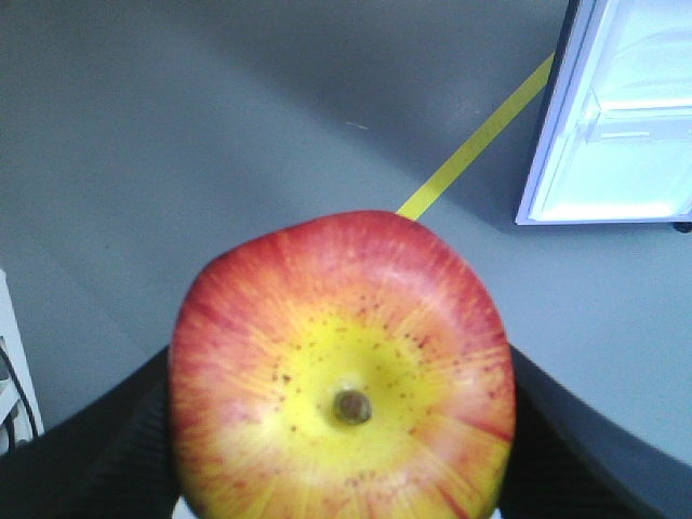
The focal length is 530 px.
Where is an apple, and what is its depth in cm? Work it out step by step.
Location: (342, 375)
Edges: (170, 364), (510, 364)
Size in the image = 510 − 170 = 340 px
True size ≈ 6.3 cm
Depth = focal length × true size ÷ size in the image = 530 × 6.3 ÷ 340 = 9.8 cm
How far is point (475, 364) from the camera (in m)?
0.099
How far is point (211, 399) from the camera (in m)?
0.094
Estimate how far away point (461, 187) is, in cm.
138.0
